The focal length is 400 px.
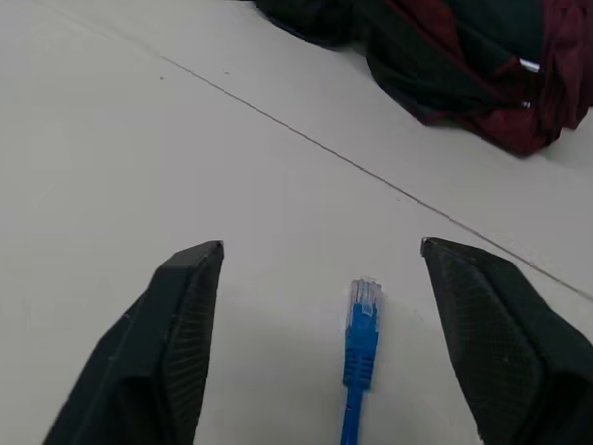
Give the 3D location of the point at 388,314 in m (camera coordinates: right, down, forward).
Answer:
(0.037, 0.037, 0.160)

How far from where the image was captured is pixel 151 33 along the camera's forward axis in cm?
25.0

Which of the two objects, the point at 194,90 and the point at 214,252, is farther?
the point at 194,90

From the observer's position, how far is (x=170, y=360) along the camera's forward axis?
0.063 meters

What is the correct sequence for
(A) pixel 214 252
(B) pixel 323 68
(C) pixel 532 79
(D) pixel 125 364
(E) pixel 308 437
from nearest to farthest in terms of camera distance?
1. (D) pixel 125 364
2. (A) pixel 214 252
3. (E) pixel 308 437
4. (C) pixel 532 79
5. (B) pixel 323 68

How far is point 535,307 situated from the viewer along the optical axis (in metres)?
0.067

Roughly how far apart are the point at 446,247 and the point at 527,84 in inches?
6.80

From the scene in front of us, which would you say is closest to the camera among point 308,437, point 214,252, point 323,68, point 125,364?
point 125,364

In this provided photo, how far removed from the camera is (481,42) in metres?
0.209

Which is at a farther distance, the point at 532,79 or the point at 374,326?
the point at 532,79

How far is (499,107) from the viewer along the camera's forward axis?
231 mm

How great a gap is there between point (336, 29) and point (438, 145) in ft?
0.321

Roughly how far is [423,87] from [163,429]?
8.82 inches

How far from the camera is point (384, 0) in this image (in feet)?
0.706

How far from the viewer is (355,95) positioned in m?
0.256

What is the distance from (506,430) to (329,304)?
0.298 feet

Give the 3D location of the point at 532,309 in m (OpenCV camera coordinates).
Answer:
(0.039, 0.014, 0.067)

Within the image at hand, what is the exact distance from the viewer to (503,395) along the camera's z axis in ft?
0.224

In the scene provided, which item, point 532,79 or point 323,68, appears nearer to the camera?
point 532,79

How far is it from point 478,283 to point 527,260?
0.496 feet

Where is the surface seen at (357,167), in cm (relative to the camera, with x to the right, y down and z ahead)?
(3.3, -3.1, 22.0)

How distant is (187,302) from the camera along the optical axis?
0.232ft
